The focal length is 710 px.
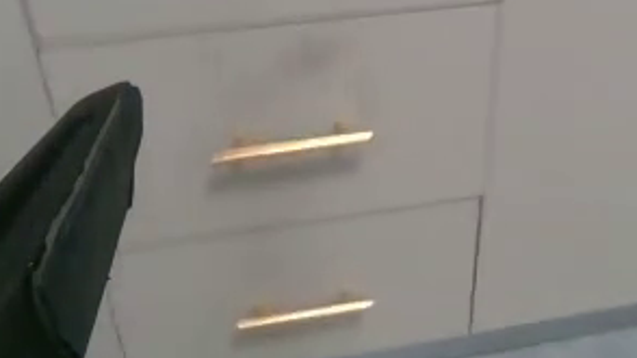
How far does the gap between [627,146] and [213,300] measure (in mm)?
437

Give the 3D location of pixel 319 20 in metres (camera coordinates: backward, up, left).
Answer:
(-0.563, 0.128, -0.001)

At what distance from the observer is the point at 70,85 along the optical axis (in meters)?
0.566

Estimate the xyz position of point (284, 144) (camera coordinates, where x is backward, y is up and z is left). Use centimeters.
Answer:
(-61.8, 3.1, 2.8)

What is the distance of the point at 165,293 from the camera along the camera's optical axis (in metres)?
0.697

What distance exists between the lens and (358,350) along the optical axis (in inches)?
31.00

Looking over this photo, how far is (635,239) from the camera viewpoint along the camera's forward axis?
30.14 inches

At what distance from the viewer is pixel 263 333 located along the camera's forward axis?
746 mm

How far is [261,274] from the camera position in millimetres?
701

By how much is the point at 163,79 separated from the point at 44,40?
0.301ft

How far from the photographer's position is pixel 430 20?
1.893 feet

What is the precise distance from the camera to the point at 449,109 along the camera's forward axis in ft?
2.061

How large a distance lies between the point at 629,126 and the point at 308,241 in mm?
332

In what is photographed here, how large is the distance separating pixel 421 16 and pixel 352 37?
6.0 cm

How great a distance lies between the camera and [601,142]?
67.9 cm

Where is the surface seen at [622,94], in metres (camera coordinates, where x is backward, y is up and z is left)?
(-0.651, 0.080, -0.289)

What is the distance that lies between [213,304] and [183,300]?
0.030 metres

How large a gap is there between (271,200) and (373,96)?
0.444 feet
